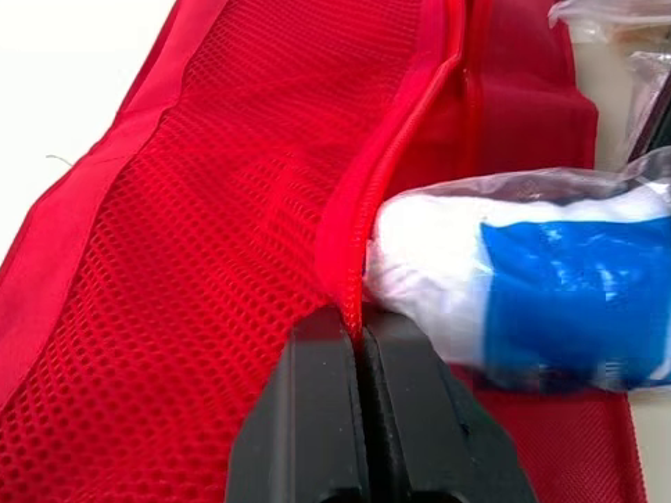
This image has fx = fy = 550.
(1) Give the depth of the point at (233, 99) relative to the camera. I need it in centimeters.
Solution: 18.9cm.
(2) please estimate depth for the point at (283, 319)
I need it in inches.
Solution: 4.4in.
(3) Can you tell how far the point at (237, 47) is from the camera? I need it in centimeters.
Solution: 20.9cm.
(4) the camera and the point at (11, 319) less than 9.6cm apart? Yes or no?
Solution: No.
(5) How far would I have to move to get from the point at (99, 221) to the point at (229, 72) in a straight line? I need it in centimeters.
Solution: 7.9cm.
